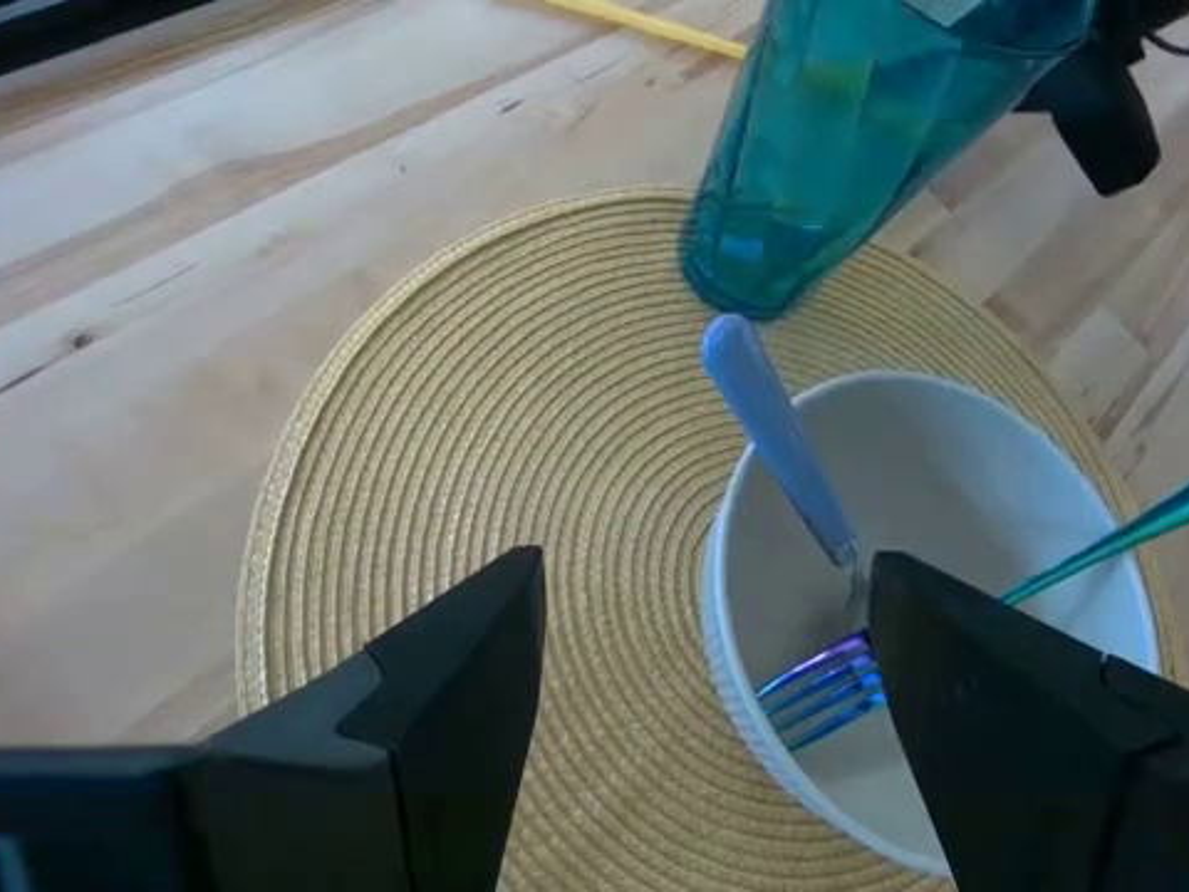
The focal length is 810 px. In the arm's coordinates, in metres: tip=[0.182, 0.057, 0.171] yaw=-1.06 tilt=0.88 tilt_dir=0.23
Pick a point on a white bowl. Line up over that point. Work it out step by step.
White bowl: pixel (979, 496)
Spot straight below the gripper: (500, 764)
Offset right in the picture ~ 0.174 m
Offset up in the picture ~ 0.101 m
Picture right, in the arm's axes = (cos(yaw), sin(yaw)) = (cos(-1.06), sin(-1.06)) = (0.489, -0.872)
Picture up, in the arm's axes = (-sin(yaw), cos(yaw)) = (0.872, 0.489)
Move = offset right * picture right + offset up * picture up = 0.174 * (0.489, -0.872) + 0.101 * (0.872, 0.489) = (0.173, -0.102) m
New position = tip + move = (0.182, 0.057) + (0.173, -0.102) = (0.355, -0.045) m
Distance to move = sqrt(0.173**2 + (-0.102)**2) = 0.201 m
Lined up before the move (within 0.02 m)? 0.201 >= 0.02, so no
